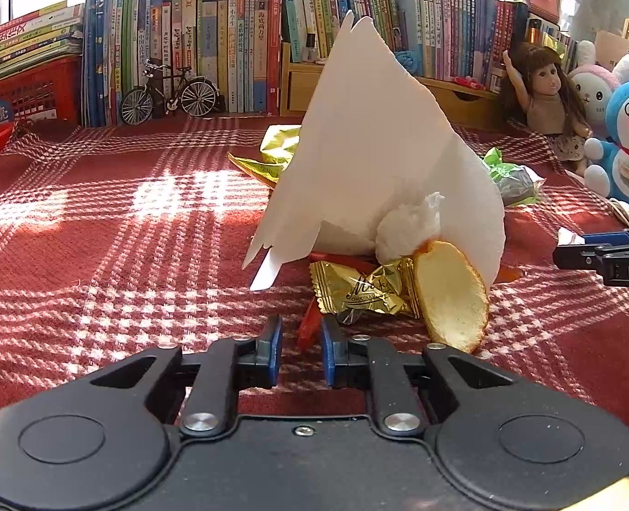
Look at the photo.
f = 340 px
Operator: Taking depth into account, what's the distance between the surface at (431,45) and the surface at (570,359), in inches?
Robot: 23.1
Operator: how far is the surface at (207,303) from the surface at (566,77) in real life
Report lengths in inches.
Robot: 28.4
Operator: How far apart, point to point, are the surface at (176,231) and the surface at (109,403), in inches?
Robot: 7.8
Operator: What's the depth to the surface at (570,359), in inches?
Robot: 6.7
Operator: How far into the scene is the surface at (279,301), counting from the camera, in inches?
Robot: 7.9
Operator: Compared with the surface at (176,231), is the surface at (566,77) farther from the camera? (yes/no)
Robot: yes
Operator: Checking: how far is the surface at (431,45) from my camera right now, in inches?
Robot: 20.8
